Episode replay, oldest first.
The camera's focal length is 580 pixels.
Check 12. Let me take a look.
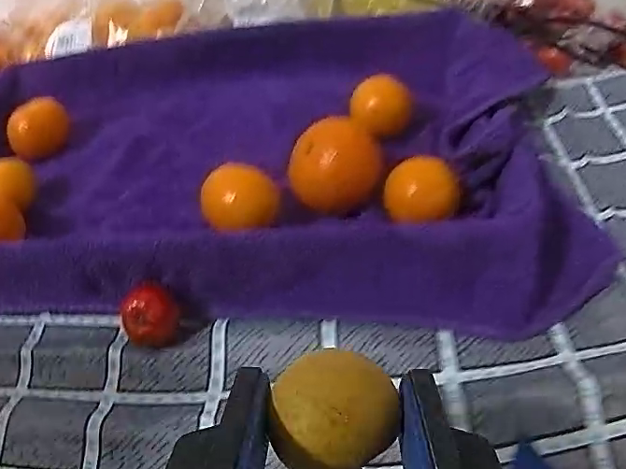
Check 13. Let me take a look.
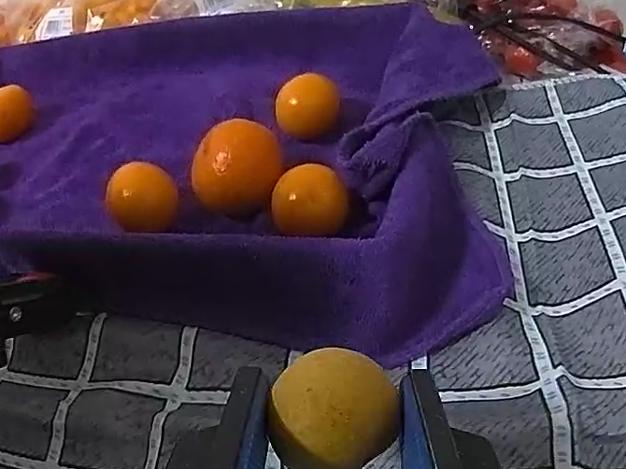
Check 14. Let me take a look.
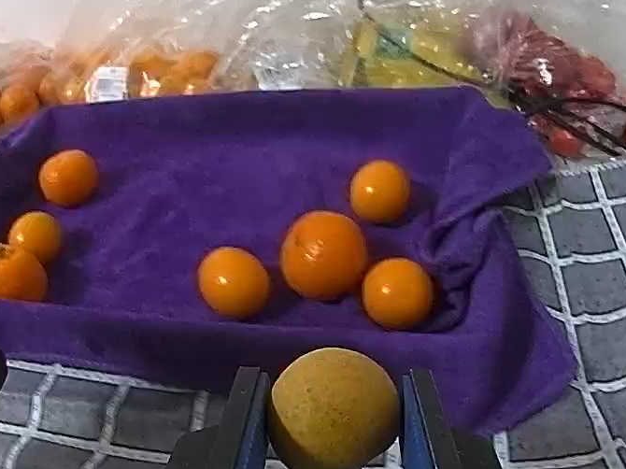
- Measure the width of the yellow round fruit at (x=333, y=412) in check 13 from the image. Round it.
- Something like 3 cm.
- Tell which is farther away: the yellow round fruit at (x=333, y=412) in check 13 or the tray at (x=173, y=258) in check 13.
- The tray is further.
